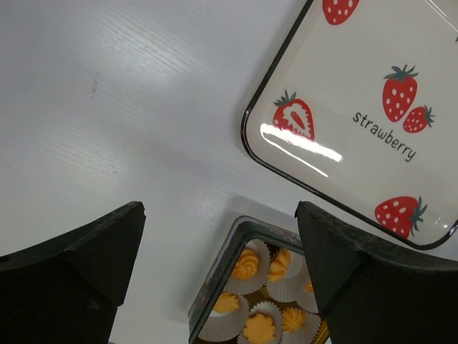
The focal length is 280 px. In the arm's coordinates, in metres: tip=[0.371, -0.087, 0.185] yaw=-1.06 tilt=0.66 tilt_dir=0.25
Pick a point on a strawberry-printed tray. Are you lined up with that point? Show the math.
Strawberry-printed tray: at (351, 116)
Where the gripper would land if lowered straight down: (196, 152)
Error right in the image ≈ 0.183 m
Error up in the image ≈ 0.035 m
Image right, in the arm's axes = (cos(yaw), sin(yaw)) = (cos(-1.06), sin(-1.06)) = (0.489, -0.872)
Image up, in the arm's axes = (-sin(yaw), cos(yaw)) = (0.872, 0.489)
Move = error right * image right + error up * image up = 0.183 * (0.489, -0.872) + 0.035 * (0.872, 0.489) = (0.120, -0.142) m
Target = tip + move = (0.371, -0.087) + (0.120, -0.142) = (0.491, -0.229) m
Distance to move = sqrt(0.120^2 + (-0.142)^2) = 0.186 m
Lined up (within 0.02 m)? 0.186 >= 0.02, so no
